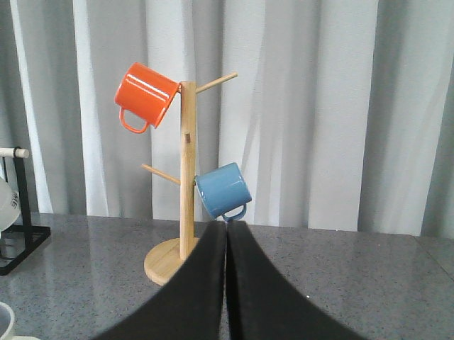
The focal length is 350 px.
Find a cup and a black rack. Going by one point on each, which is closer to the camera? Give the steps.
Cup: at (145, 93), depth ≈ 45.7 cm
Black rack: at (33, 235), depth ≈ 61.5 cm
Depths: 45.7 < 61.5
Closer: cup
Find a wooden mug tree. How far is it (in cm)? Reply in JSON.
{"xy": [166, 258], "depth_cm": 56.4}
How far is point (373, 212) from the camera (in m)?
0.696
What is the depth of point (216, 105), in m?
0.669
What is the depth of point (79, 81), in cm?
63.2
